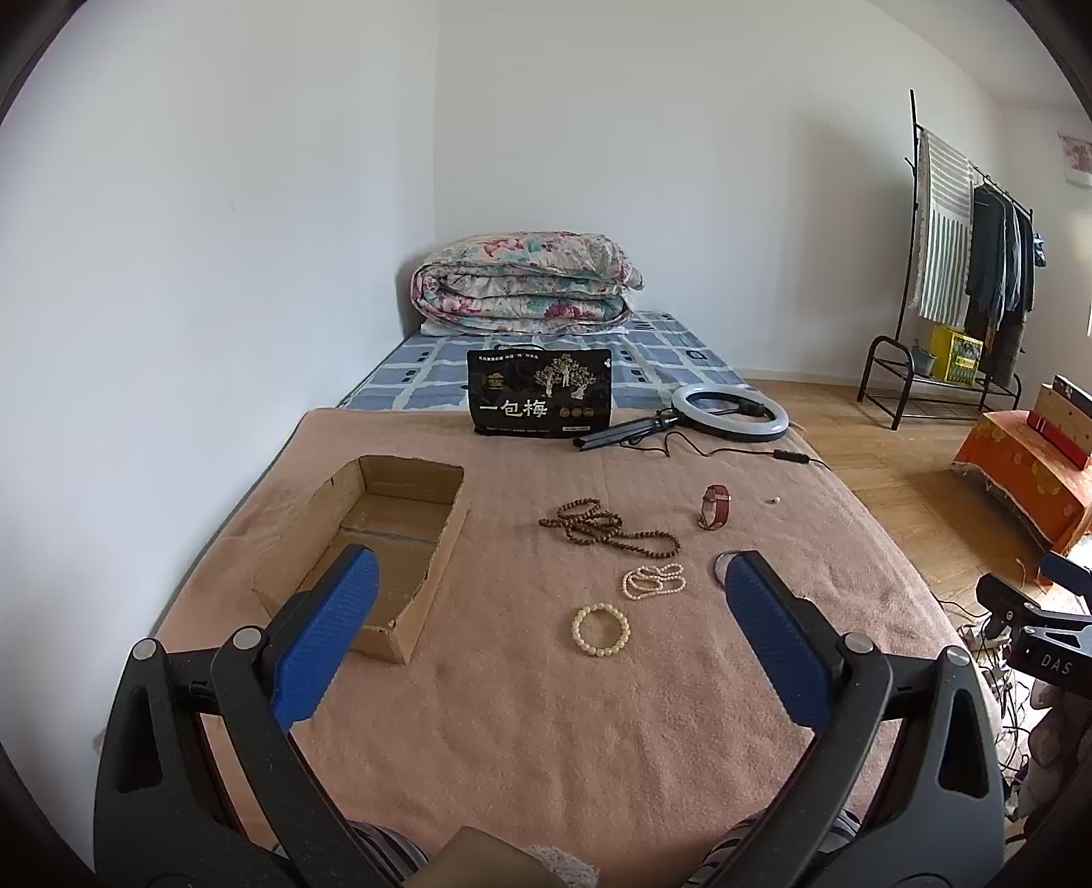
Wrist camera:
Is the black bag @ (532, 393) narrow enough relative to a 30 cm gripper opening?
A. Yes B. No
A

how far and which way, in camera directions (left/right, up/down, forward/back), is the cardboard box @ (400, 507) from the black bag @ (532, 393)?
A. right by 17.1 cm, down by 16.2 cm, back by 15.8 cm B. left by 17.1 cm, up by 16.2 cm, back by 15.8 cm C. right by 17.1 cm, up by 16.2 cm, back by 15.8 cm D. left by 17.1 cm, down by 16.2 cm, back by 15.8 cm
D

